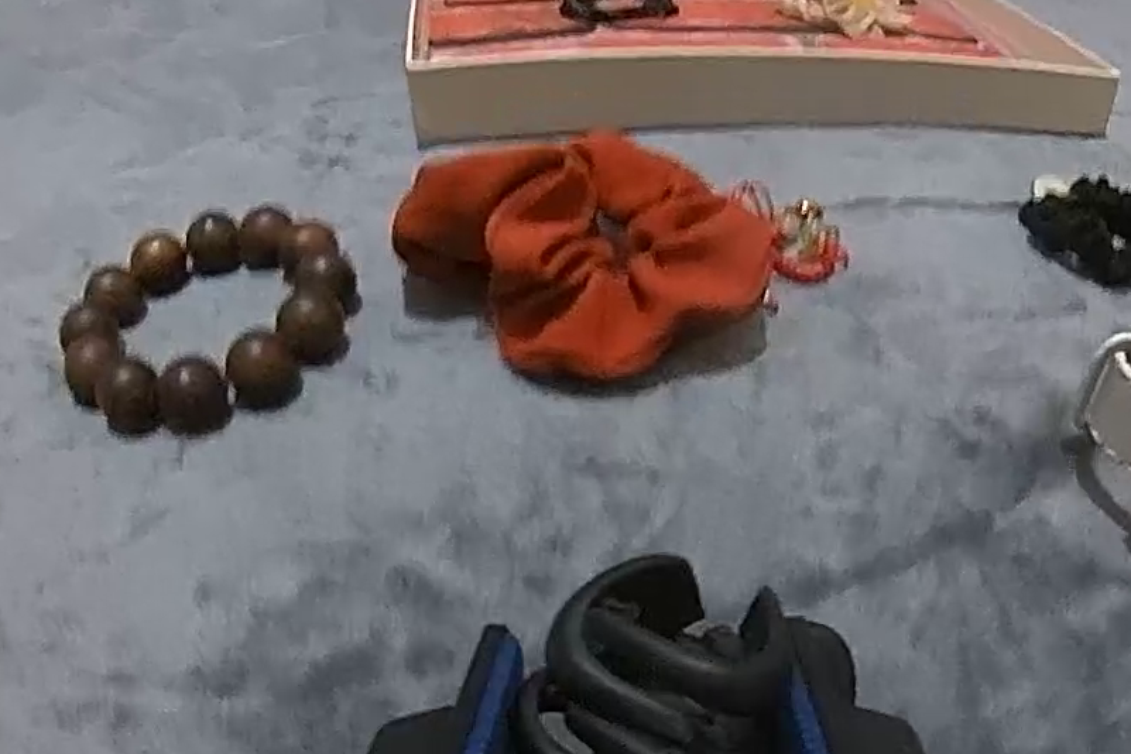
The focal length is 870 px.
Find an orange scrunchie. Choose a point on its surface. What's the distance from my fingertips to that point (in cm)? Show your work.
Where the fingertips would meet: at (639, 642), depth: about 13.1 cm
Orange scrunchie: at (585, 308), depth: about 21.2 cm
Forward = object depth - fingertip depth = 21.2 - 13.1 = 8.1 cm
Right of the fingertips: about -1.3 cm
Down from the fingertips: about -6.1 cm
Distance = sqrt(forward^2 + right^2 + down^2) = sqrt(8.1^2 + (-1.3)^2 + (-6.1)^2) = 10.2 cm
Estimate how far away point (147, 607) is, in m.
0.162
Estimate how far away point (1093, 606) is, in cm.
17.0
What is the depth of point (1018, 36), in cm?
43.3
